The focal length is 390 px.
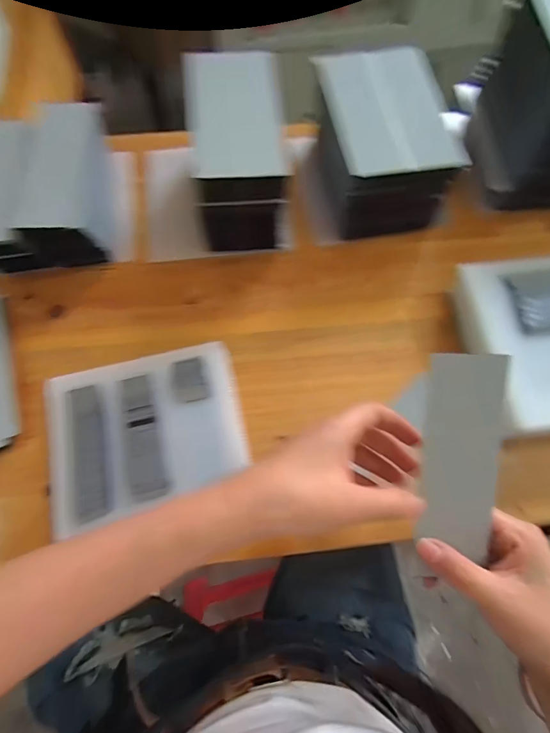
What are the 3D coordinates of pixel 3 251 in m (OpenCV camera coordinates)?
(-0.257, -0.109, 0.374)

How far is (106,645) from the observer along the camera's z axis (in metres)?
0.514

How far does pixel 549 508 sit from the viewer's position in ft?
1.227

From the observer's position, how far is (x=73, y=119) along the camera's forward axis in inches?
14.64

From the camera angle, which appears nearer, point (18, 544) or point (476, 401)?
point (476, 401)

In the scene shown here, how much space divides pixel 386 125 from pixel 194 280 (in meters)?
0.242

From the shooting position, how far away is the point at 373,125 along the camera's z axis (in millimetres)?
382

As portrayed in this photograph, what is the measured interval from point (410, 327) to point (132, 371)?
28.2 cm

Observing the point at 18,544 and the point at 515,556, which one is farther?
the point at 18,544

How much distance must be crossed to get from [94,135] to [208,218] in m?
0.154

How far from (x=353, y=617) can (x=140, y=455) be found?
371 millimetres

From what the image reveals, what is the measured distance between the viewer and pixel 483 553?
271 mm

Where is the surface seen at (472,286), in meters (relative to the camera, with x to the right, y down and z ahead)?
(0.189, -0.076, 0.377)

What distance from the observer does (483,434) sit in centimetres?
26.4

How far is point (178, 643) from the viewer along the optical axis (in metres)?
0.527

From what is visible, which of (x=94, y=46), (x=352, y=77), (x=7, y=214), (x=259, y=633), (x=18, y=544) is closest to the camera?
(x=18, y=544)

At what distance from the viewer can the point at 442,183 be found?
38.6cm

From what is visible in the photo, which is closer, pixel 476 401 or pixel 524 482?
pixel 476 401

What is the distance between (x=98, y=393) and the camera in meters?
0.355

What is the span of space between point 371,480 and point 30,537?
0.279 metres

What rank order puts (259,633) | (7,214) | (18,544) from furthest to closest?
1. (259,633)
2. (7,214)
3. (18,544)

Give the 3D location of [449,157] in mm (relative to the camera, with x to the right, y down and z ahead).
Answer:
(161, -194, 366)

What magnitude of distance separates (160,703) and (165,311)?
0.409 metres
